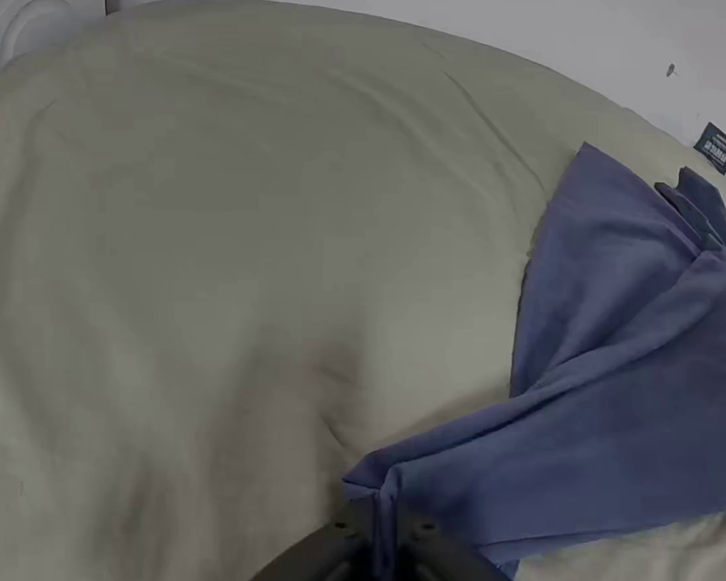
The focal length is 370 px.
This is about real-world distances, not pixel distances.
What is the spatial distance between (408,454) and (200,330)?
0.09m

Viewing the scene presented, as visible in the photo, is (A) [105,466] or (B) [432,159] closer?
(A) [105,466]

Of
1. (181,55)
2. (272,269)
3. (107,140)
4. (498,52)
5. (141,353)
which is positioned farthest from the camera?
(498,52)

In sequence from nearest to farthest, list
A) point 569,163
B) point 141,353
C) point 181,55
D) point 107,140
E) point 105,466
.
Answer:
point 105,466 → point 141,353 → point 107,140 → point 569,163 → point 181,55

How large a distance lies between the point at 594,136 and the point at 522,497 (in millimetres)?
471

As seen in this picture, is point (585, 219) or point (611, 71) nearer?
point (585, 219)

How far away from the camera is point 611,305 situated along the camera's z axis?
0.593 ft

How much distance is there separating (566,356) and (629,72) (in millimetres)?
1084

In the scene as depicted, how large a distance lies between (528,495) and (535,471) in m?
0.01

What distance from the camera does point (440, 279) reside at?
0.560ft

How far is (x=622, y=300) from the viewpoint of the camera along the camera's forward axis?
186mm

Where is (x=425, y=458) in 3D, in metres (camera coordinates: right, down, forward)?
(0.021, 0.057, 0.118)

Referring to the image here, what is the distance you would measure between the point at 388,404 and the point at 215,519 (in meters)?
0.07

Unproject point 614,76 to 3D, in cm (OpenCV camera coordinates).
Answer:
(66.4, -62.4, 77.4)

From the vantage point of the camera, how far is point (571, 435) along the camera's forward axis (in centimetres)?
13.2

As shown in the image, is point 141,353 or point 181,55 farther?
point 181,55

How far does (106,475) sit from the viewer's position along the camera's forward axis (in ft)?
0.31

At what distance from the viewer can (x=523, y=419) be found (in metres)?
0.13

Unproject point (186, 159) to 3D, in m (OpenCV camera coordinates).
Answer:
(-0.106, -0.082, 0.205)

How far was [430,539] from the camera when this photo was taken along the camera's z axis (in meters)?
0.07

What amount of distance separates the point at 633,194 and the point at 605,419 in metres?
0.24

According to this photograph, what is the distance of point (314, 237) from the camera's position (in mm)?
175

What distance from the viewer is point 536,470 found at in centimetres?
12.1
